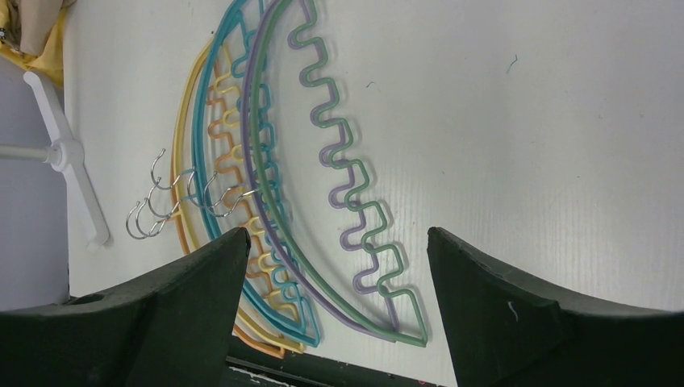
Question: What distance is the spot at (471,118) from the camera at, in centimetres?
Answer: 32.4 centimetres

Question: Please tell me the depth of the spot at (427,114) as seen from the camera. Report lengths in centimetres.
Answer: 34.2 centimetres

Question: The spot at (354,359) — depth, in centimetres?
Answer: 38.4 centimetres

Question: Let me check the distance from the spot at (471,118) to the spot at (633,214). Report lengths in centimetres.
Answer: 14.9 centimetres

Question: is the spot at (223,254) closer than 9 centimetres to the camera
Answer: No

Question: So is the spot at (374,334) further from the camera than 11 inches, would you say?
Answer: Yes

